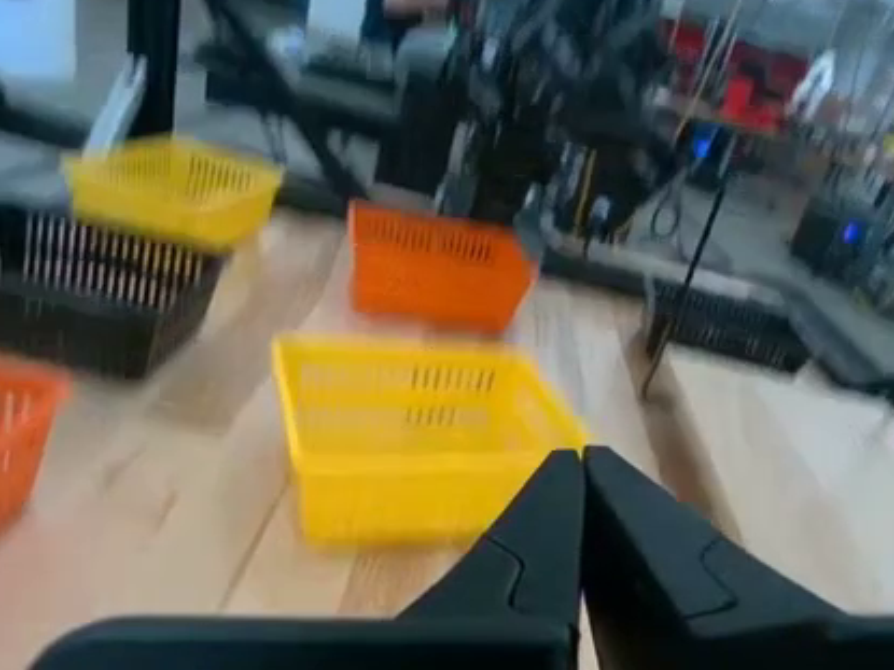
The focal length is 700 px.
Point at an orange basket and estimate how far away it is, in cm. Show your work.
Pixel: (444, 268)
Endpoints: (354, 255), (528, 286)
Span in pixels = √((528 − 354)² + (286 − 255)²) = 177 px
Actual span ≈ 14.5 cm
Depth = focal length × actual span ÷ span in pixels = 700 × 14.5 ÷ 177 = 57.3 cm
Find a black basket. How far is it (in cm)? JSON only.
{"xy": [104, 322], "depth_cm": 38.7}
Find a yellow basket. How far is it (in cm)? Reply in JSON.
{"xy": [425, 427], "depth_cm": 43.4}
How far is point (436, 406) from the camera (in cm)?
43.2
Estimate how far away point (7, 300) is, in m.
0.386
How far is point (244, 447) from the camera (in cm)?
36.6
